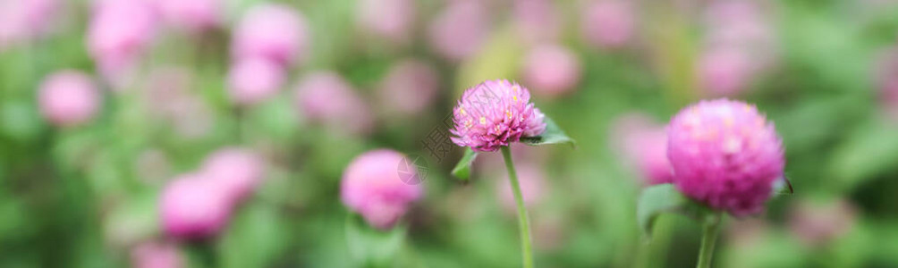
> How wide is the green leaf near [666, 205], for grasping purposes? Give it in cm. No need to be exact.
1
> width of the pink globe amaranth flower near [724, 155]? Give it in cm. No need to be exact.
2
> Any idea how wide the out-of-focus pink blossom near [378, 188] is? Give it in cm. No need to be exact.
2
